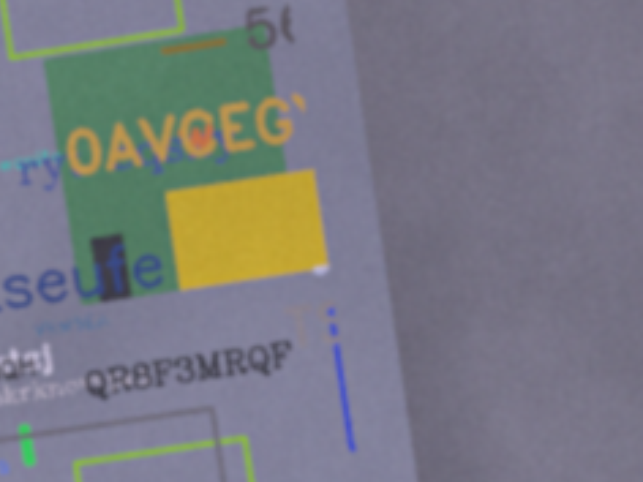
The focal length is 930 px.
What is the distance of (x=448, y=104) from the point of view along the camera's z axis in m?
0.21

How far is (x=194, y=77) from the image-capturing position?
0.17 meters

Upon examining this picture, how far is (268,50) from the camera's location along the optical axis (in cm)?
17.2

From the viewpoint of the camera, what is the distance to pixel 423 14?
205mm
